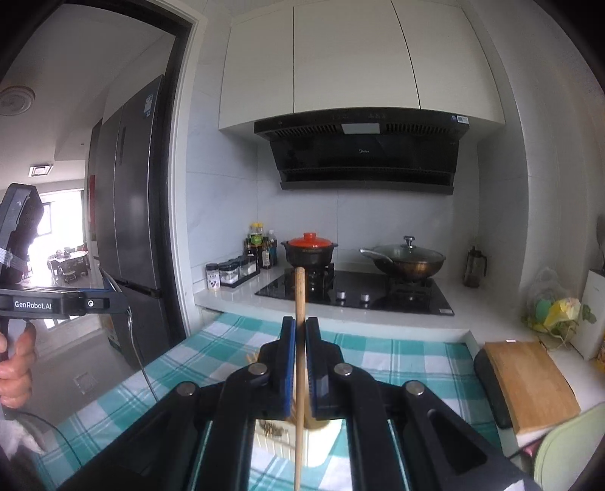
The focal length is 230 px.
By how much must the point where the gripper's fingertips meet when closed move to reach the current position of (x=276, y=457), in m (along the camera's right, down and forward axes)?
(-0.039, 0.306, 0.168)

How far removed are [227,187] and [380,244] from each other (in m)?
0.835

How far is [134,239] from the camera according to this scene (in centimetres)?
92.8

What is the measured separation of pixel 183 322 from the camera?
2.879 feet

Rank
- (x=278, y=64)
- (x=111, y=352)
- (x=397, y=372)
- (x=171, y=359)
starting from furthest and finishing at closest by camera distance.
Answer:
1. (x=111, y=352)
2. (x=278, y=64)
3. (x=171, y=359)
4. (x=397, y=372)

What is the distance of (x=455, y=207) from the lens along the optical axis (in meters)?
0.978

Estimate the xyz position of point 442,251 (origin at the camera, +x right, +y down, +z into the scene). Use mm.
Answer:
(750, -52, 1047)

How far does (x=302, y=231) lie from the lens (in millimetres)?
1300

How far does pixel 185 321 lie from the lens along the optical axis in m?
0.876

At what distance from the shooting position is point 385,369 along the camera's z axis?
52.6 cm

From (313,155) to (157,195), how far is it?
0.724 metres

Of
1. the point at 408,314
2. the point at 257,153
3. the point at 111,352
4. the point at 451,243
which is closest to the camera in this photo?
the point at 408,314

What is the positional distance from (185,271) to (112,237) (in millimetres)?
684

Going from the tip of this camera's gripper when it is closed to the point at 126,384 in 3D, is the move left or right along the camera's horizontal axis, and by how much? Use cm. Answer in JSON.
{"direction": "left", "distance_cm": 44.4}

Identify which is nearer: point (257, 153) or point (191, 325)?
point (191, 325)

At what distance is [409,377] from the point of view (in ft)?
1.576

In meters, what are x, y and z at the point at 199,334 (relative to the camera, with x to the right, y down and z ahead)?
(-0.331, 0.246, 0.700)

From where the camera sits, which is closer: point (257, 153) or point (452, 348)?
point (452, 348)

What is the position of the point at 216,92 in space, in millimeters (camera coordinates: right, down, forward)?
(-396, -813, 847)

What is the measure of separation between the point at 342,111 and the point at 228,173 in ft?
2.029

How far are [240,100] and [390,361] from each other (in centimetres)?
117.7

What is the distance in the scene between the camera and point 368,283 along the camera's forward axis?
1010 millimetres

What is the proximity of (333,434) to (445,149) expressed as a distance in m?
1.081

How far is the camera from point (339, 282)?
103.9 cm

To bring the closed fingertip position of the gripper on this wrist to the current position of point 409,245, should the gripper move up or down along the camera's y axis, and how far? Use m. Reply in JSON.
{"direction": "up", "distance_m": 0.100}

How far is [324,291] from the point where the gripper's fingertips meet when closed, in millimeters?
815

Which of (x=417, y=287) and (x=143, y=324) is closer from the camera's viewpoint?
(x=417, y=287)
